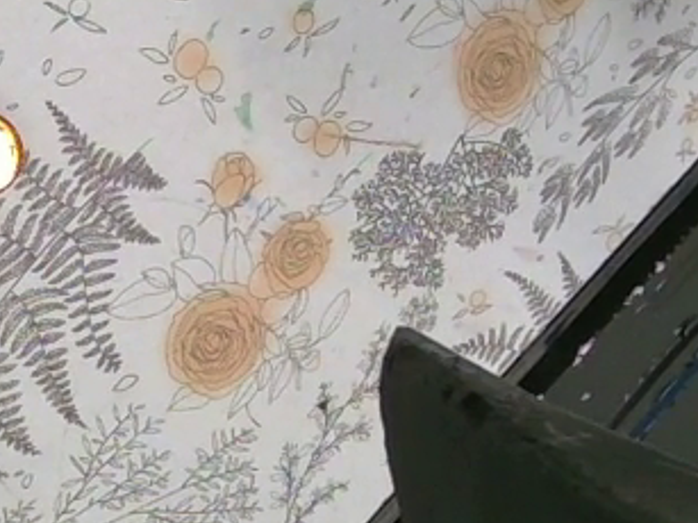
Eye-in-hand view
How far off is the point at 617,221 from whoever took this picture? Answer in a sentence. -> The z-distance from the camera to the point at 617,221 is 0.443 meters.
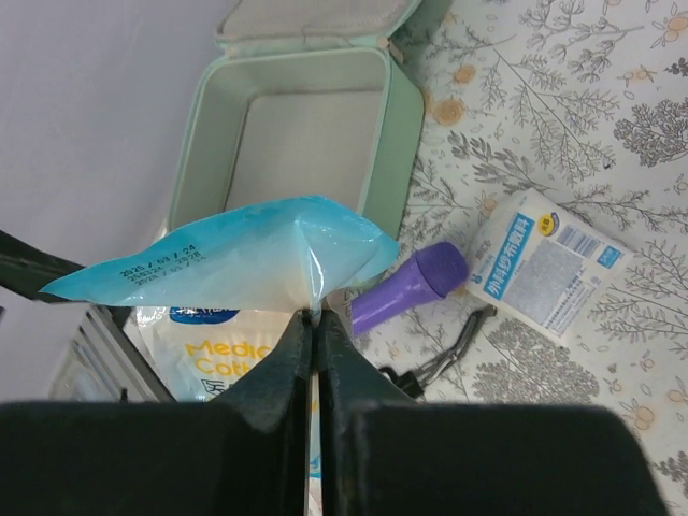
How far off is the point at 290,280 from whoever took this picture? Answer in a sentence. -> The z-distance from the camera to the point at 290,280 is 0.131 meters.
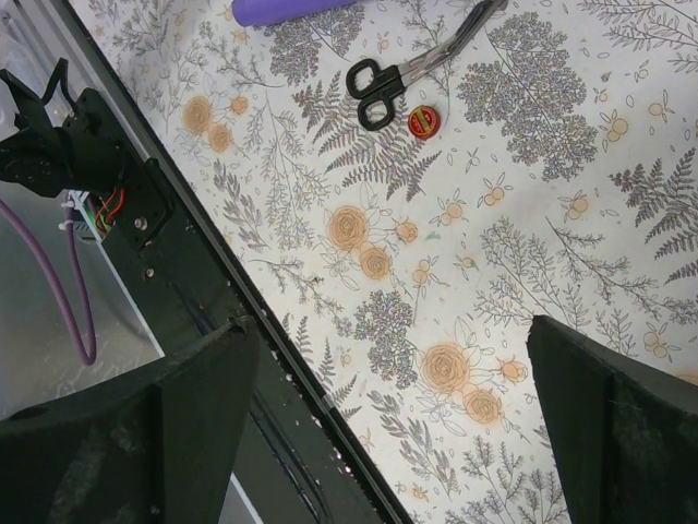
How far off is the point at 585,437 from whoever took this picture? Answer in a sentence. -> The z-distance from the camera to the point at 585,437 is 0.099 meters.
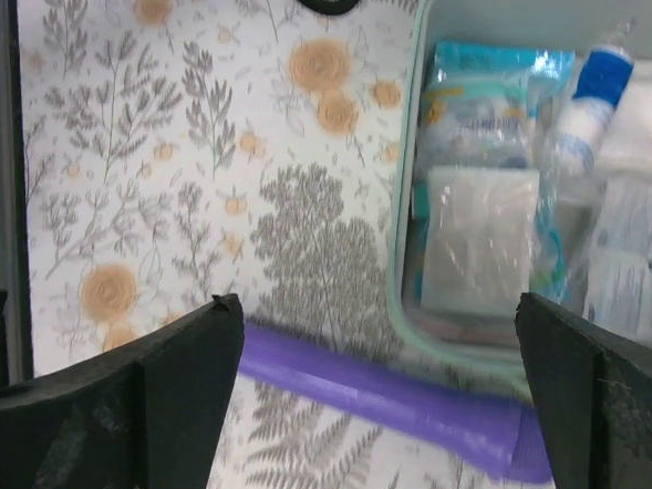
How far off is the point at 552,356 from whoever took this picture? Answer in a sentence. -> The z-distance from the camera to the point at 552,356 is 0.111 meters.
